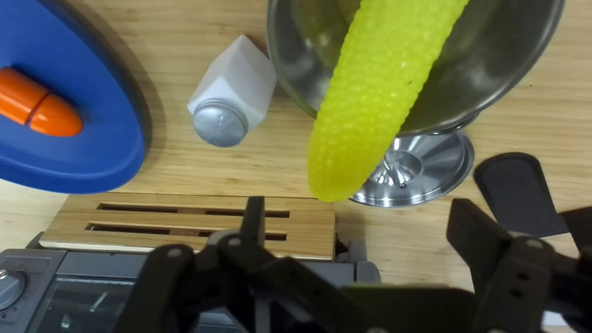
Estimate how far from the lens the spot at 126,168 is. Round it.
It's about 33 cm away.

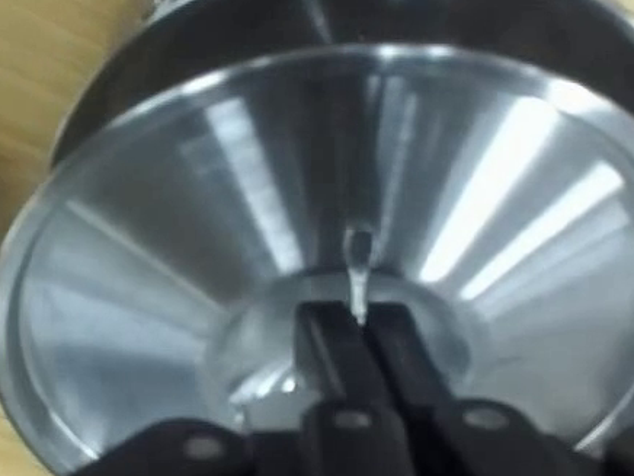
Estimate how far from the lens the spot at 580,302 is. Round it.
It's about 18 cm away.

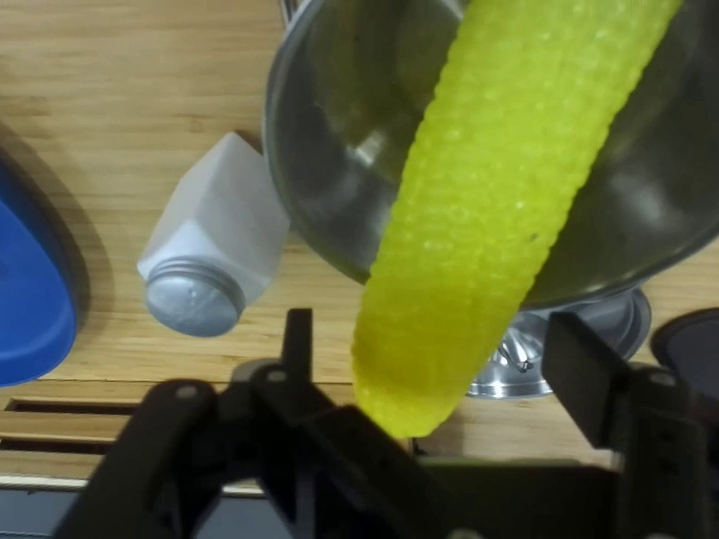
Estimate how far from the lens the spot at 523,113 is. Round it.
It's about 12 cm away.

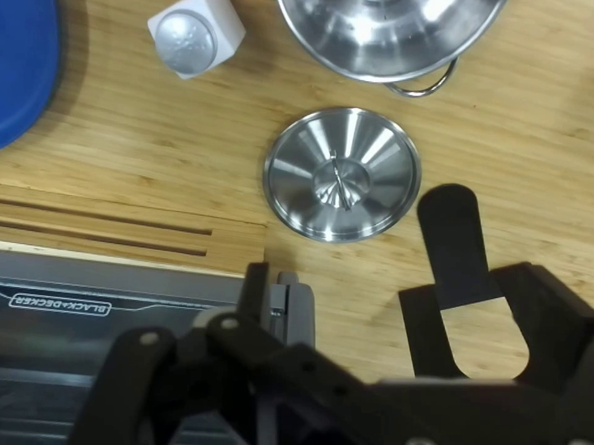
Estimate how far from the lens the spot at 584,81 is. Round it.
It's about 30 cm away.

